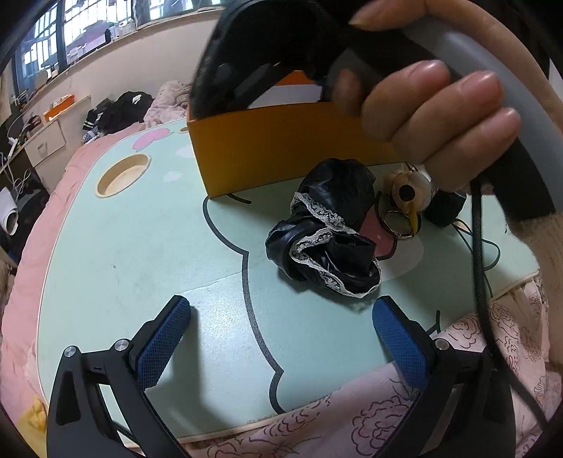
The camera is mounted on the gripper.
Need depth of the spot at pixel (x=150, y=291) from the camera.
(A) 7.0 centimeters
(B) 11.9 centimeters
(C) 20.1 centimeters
B
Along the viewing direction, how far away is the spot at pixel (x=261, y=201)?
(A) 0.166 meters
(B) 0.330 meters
A
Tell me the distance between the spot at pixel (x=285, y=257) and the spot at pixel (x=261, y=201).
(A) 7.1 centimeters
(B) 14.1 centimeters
A
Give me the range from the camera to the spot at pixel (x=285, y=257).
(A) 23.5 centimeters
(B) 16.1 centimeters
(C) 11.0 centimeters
C
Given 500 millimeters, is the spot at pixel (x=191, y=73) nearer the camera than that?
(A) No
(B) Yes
A
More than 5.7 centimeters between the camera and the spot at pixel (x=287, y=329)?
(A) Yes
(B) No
A
